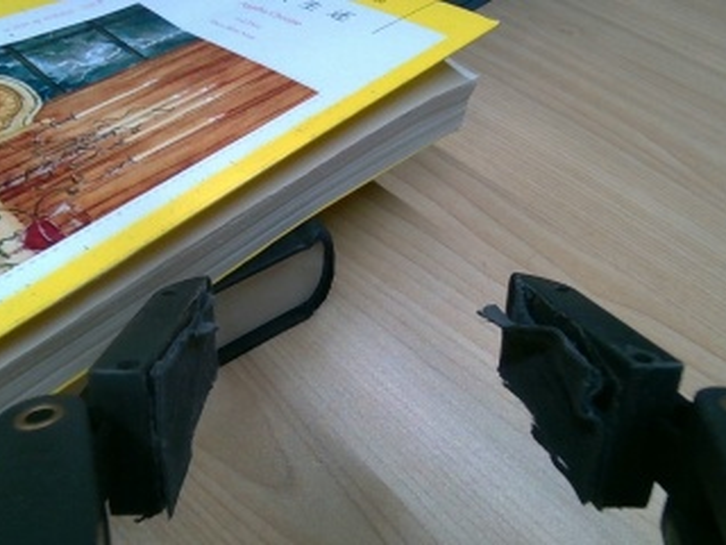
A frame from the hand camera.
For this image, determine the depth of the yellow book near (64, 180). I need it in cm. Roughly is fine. About 10 cm
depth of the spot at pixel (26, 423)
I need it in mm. About 59 mm
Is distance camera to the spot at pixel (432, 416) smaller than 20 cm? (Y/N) Y
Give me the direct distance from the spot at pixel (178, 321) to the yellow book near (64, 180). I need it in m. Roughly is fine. About 0.05 m
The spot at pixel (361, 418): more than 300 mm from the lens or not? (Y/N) N
